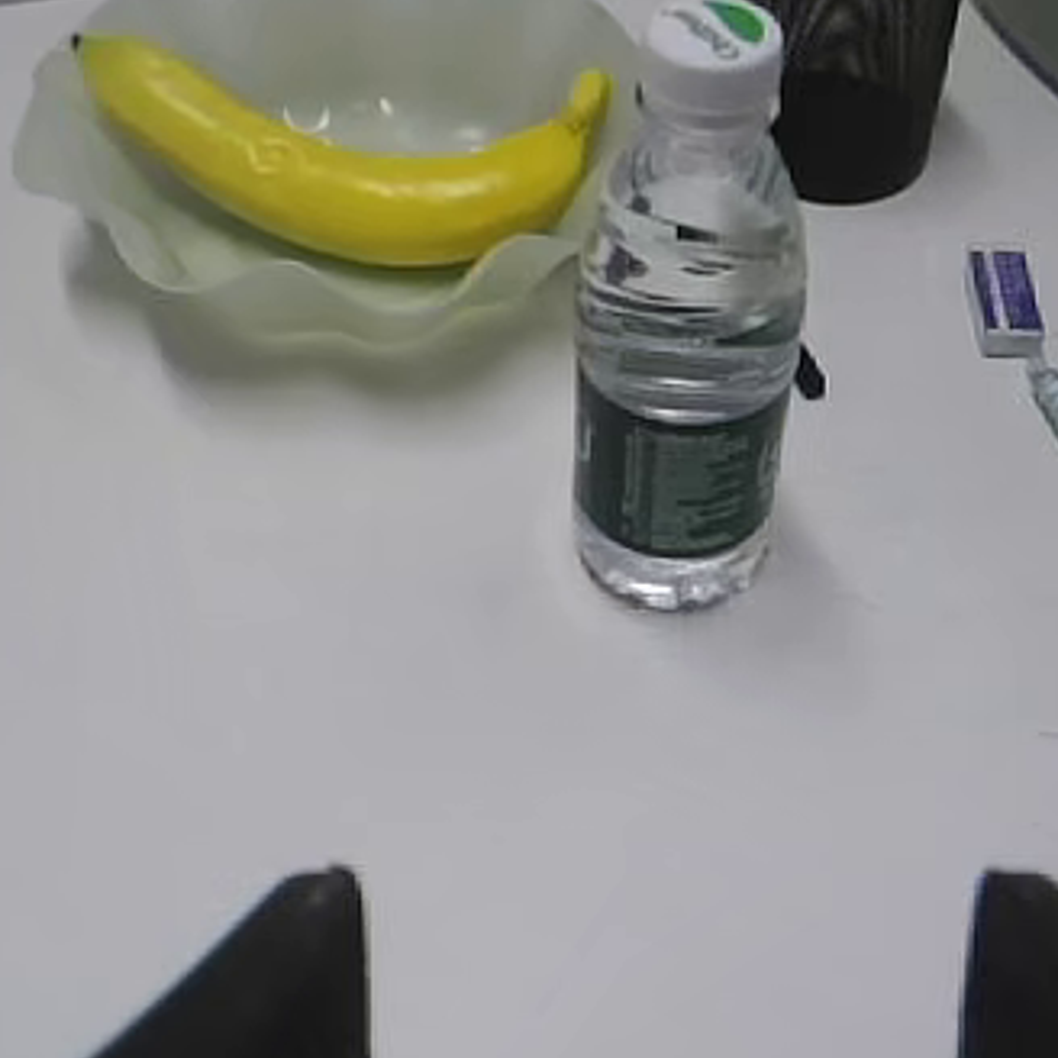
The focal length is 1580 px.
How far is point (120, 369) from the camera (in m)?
0.515
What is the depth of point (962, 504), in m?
0.491
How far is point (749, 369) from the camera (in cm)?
38.6
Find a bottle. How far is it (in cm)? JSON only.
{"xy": [688, 395], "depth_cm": 38.6}
